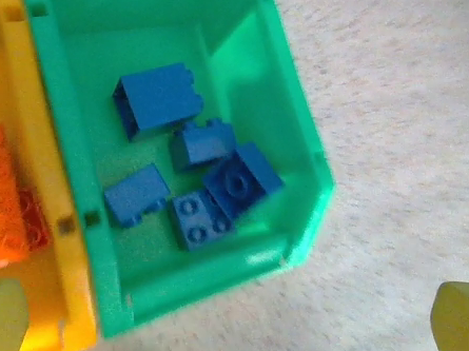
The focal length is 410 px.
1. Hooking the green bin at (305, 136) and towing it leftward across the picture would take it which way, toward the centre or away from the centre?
toward the centre
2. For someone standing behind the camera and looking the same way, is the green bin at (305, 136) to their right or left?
right
